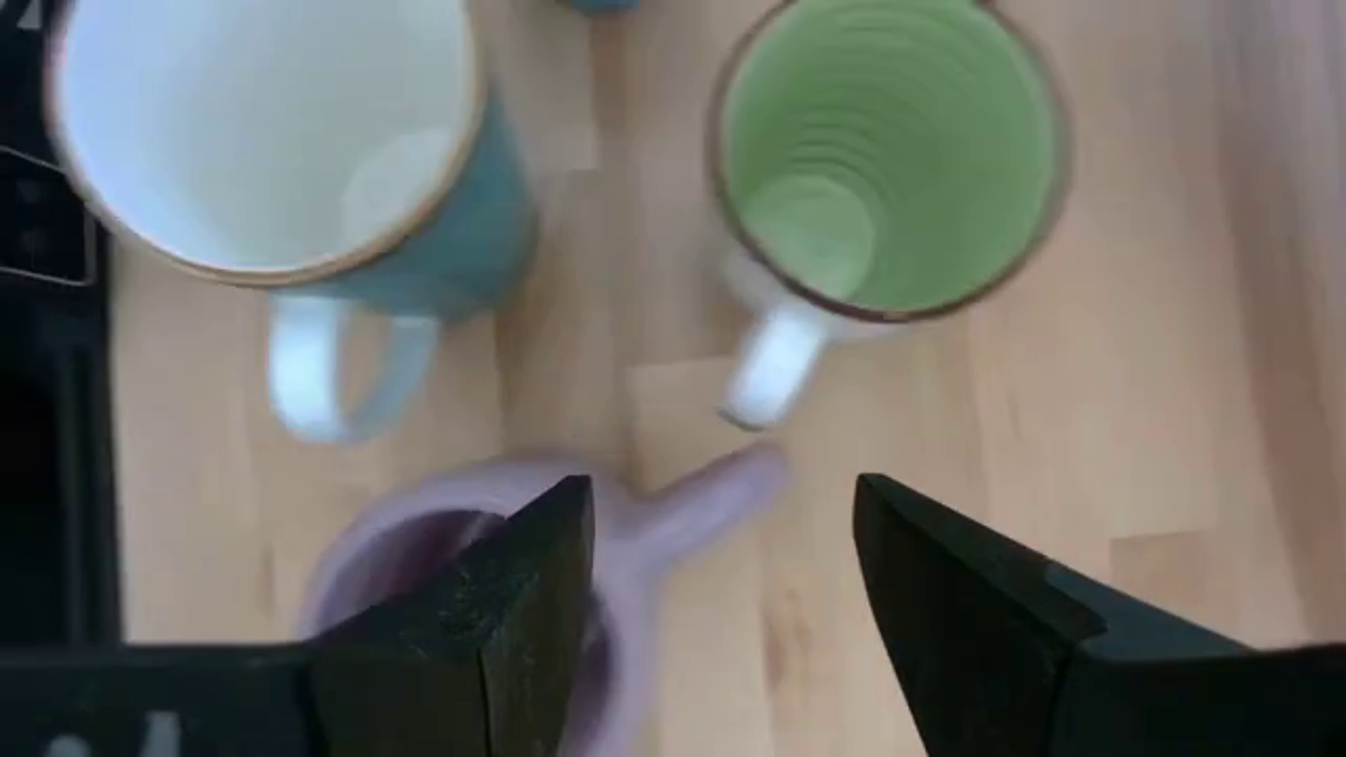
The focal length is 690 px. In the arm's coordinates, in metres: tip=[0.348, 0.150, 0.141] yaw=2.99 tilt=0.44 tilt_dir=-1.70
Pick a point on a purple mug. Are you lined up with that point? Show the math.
Purple mug: at (625, 551)
Going straight down, the gripper lands at: (712, 477)
Error right in the image: about -0.021 m
Error up in the image: about -0.016 m
Image right, in the arm's axes = (cos(yaw), sin(yaw)) = (cos(2.99), sin(2.99)) = (-0.989, 0.151)
Image up, in the arm's axes = (-sin(yaw), cos(yaw)) = (-0.151, -0.989)
Move = error right * image right + error up * image up = -0.021 * (-0.989, 0.151) + (-0.016) * (-0.151, -0.989) = (0.023, 0.013) m
New position = tip + move = (0.348, 0.150) + (0.023, 0.013) = (0.371, 0.163) m
Length of the move = sqrt(0.023^2 + 0.013^2) = 0.026 m
Lined up (within 0.02 m)? 0.026 >= 0.02, so no
